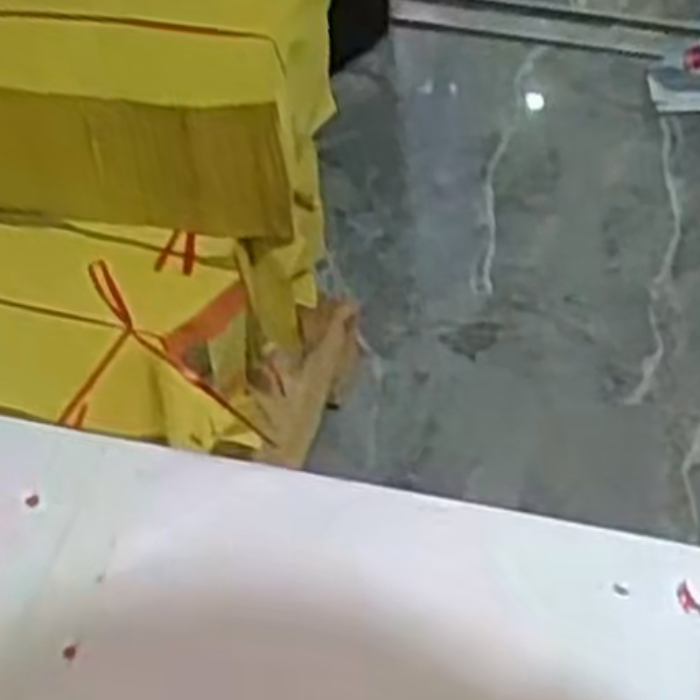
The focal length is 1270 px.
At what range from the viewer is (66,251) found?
1.30 m

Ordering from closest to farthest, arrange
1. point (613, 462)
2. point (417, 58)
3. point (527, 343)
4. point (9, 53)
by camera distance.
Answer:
point (9, 53) → point (613, 462) → point (527, 343) → point (417, 58)

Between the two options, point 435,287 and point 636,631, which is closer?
point 636,631

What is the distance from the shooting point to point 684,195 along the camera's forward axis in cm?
203.0

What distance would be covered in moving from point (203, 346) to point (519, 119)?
118.5 cm

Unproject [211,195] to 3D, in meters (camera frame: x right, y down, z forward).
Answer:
(-0.138, -0.154, 1.284)

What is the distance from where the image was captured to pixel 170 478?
0.51m

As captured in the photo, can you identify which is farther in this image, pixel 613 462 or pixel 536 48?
pixel 536 48

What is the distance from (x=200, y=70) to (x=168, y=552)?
78.9 centimetres

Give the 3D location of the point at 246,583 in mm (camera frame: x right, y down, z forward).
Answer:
(-40, 90, 484)

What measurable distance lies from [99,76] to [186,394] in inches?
12.12

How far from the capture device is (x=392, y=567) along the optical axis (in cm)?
48.8

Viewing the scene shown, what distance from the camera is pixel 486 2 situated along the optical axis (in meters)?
2.44

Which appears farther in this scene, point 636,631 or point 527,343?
point 527,343

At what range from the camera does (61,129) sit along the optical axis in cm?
124.0

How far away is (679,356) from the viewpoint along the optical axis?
5.856 feet

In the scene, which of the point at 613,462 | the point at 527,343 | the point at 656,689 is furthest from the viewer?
the point at 527,343

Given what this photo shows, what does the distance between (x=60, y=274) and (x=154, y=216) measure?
11.7 cm

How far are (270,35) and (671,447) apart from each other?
0.77 metres

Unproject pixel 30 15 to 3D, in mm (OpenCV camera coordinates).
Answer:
(-315, -329, 1283)

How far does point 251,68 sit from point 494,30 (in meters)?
1.25

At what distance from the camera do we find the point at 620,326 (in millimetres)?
1855

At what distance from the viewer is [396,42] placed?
7.530 feet
